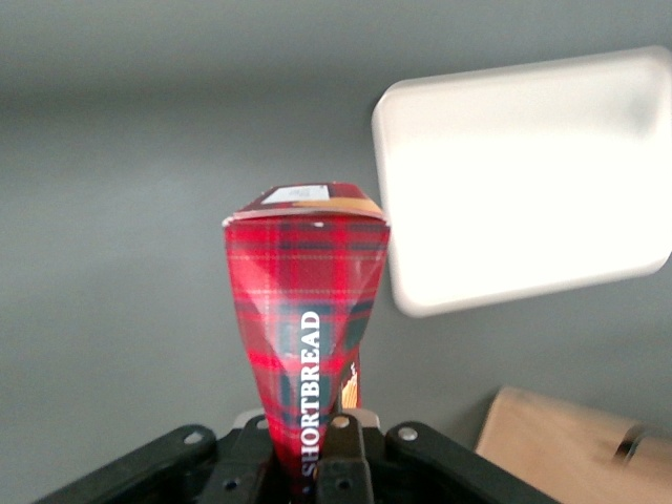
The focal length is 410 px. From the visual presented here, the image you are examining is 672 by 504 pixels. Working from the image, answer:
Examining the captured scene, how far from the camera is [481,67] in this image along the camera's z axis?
1.532ft

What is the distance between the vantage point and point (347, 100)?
454mm

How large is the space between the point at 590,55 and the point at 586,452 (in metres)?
0.448

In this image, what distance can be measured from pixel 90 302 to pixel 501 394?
0.515 meters

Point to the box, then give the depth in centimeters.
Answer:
(305, 315), 9.0 centimeters

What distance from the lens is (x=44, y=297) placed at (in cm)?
44.3

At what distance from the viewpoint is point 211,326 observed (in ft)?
1.552

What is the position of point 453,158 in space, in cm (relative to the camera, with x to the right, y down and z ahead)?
(13.4, -11.7, 47.8)

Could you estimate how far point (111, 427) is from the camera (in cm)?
47.6

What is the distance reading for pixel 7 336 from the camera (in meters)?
0.444

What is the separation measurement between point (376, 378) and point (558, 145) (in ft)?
1.191

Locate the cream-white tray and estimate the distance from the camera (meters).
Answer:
(526, 179), 0.495 meters

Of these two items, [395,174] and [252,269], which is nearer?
[252,269]

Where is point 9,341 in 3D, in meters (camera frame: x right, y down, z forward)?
(-0.362, 0.093, 0.445)

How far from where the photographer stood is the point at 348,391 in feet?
0.531

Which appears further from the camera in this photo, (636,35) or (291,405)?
(636,35)

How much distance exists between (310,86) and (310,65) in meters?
0.022

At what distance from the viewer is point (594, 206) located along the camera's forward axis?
0.512 m

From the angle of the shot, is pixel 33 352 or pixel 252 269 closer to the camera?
pixel 252 269
